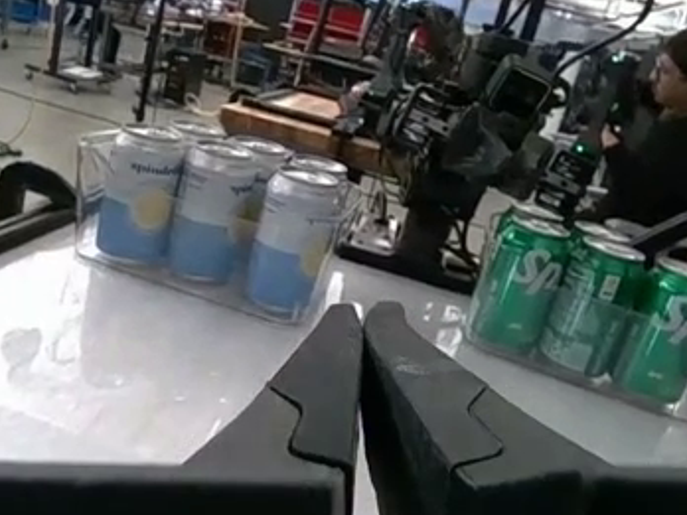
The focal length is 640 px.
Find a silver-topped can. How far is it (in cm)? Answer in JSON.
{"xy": [149, 150], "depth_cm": 57.0}
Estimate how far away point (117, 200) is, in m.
0.58
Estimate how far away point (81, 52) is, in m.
5.24
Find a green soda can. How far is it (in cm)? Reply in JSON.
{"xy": [601, 289], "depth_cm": 56.6}
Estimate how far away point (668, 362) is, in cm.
55.3
